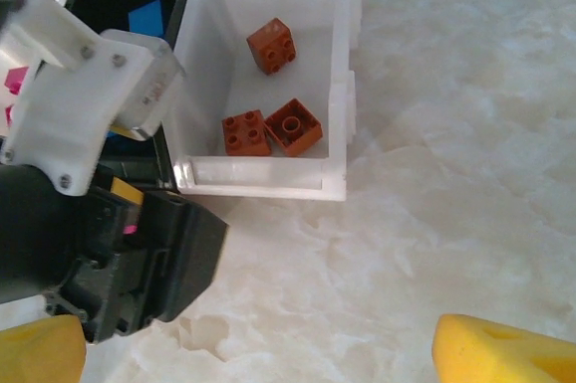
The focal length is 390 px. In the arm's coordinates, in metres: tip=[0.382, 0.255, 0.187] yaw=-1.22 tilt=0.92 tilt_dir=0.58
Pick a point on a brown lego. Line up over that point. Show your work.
Brown lego: at (271, 44)
Spot straight below the gripper: (339, 356)
Error right in the image ≈ -0.028 m
Error up in the image ≈ 0.230 m
Image right, in the arm's axes = (cos(yaw), sin(yaw)) = (cos(-1.22), sin(-1.22)) = (0.344, -0.939)
Image up, in the arm's axes = (-sin(yaw), cos(yaw)) = (0.939, 0.344)
Move = error right × image right + error up × image up = -0.028 × (0.344, -0.939) + 0.230 × (0.939, 0.344) = (0.206, 0.105) m
New position = tip + move = (0.382, 0.255) + (0.206, 0.105) = (0.588, 0.360) m
Length of the move = √(0.206² + 0.105²) = 0.231 m
Lined up already (within 0.02 m)? 0.231 ≥ 0.02, so no
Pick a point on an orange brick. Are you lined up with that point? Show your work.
Orange brick: at (244, 132)
Spot straight below the gripper: (339, 356)
Error right in the image ≈ -0.055 m
Error up in the image ≈ 0.159 m
Image right, in the arm's axes = (cos(yaw), sin(yaw)) = (cos(-1.22), sin(-1.22)) = (0.344, -0.939)
Image up, in the arm's axes = (-sin(yaw), cos(yaw)) = (0.939, 0.344)
Move = error right × image right + error up × image up = -0.055 × (0.344, -0.939) + 0.159 × (0.939, 0.344) = (0.130, 0.106) m
New position = tip + move = (0.382, 0.255) + (0.130, 0.106) = (0.512, 0.361) m
Length of the move = √(0.130² + 0.106²) = 0.168 m
Lined up (within 0.02 m)? 0.168 ≥ 0.02, so no
